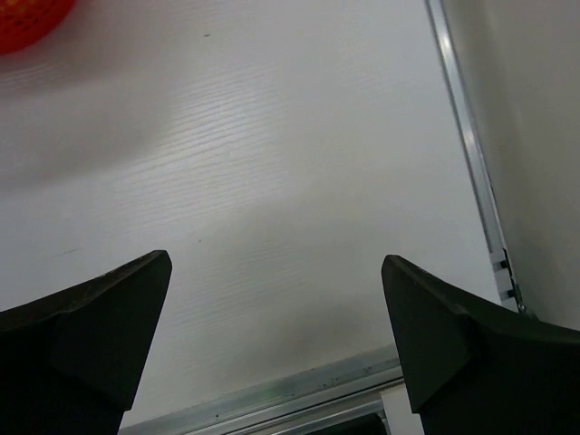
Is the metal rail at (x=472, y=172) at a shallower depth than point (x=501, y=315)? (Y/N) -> N
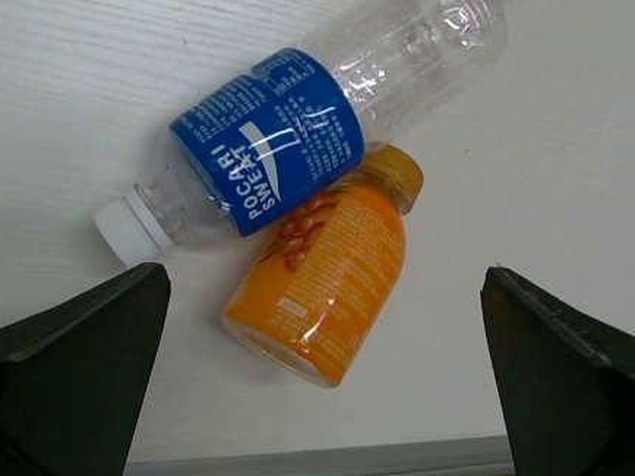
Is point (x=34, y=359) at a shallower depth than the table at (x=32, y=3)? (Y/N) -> Y
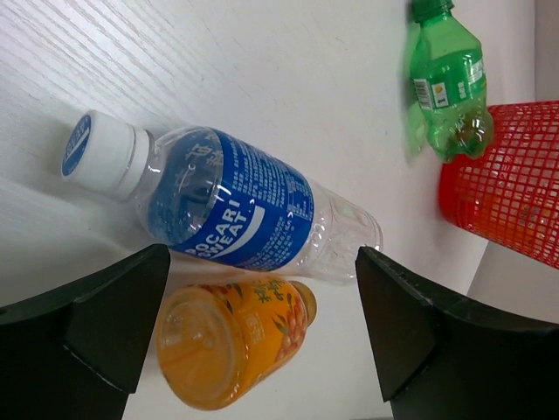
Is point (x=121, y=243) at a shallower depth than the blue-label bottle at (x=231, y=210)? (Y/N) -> N
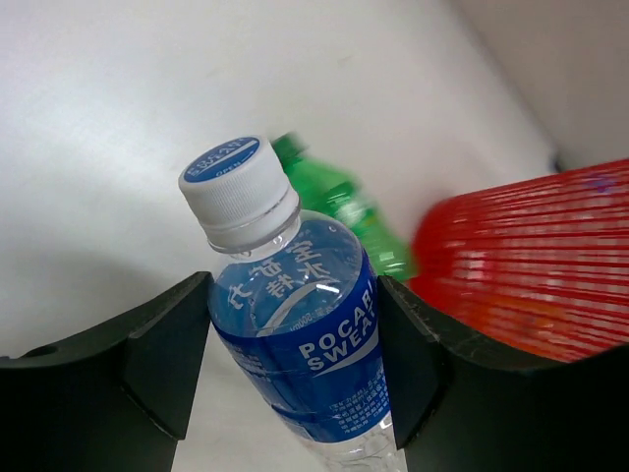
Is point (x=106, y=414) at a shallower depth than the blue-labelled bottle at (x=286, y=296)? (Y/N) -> Y
